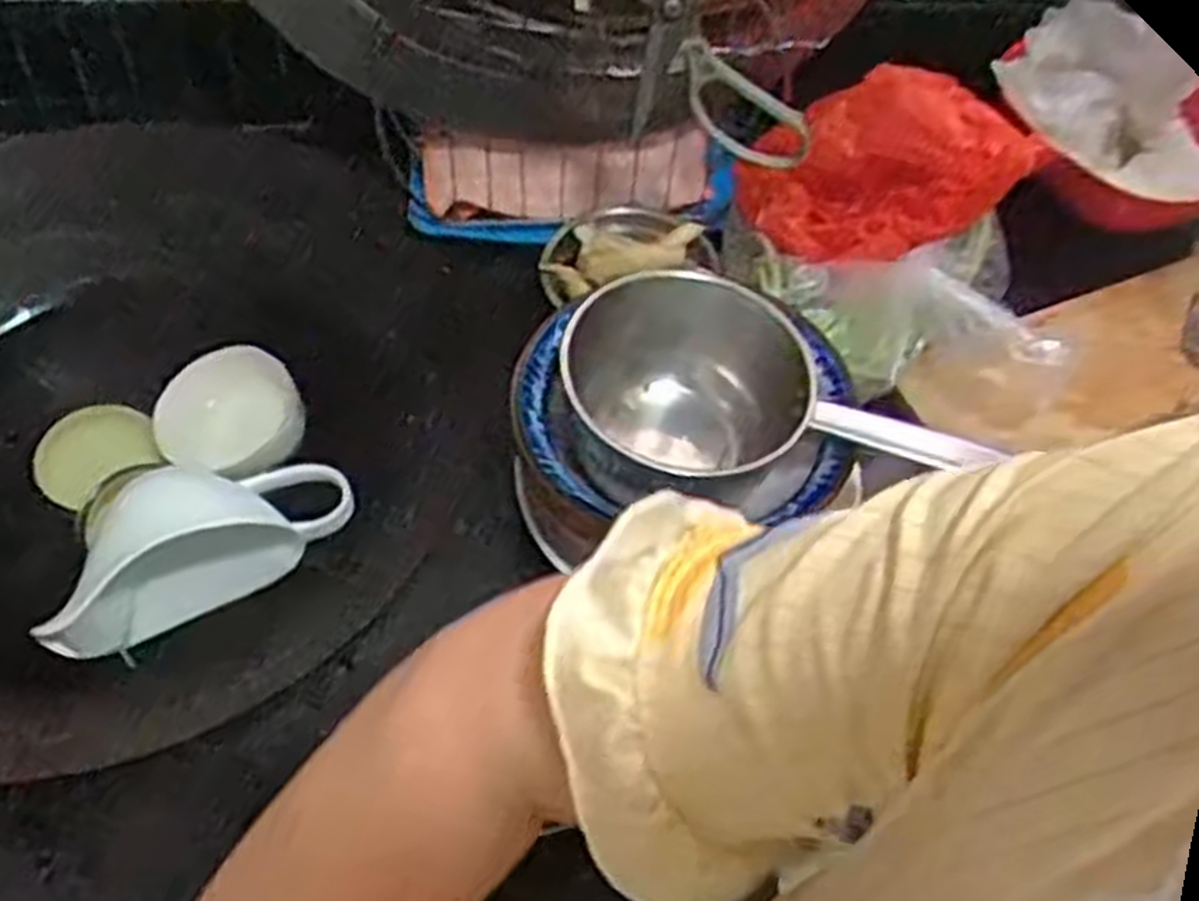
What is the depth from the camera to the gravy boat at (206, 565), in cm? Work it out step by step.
Edges: (30, 632), (351, 487)
Actual size across the line of sight ≈ 25.0 cm
Size in the image = √((351 - 30)² + (632 - 487)²) = 352 px
Focal length ≈ 1100 px
Depth = focal length × actual size / size in the image = 1100 × 25.0 / 352 = 78.1 cm
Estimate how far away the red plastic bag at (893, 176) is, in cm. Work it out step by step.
Edges: (784, 255), (976, 95)
Actual size across the line of sight ≈ 16.5 cm
Size in the image = √((976 - 784)² + (255 - 95)²) = 250 px
Depth = focal length × actual size / size in the image = 1100 × 16.5 / 250 = 72.6 cm
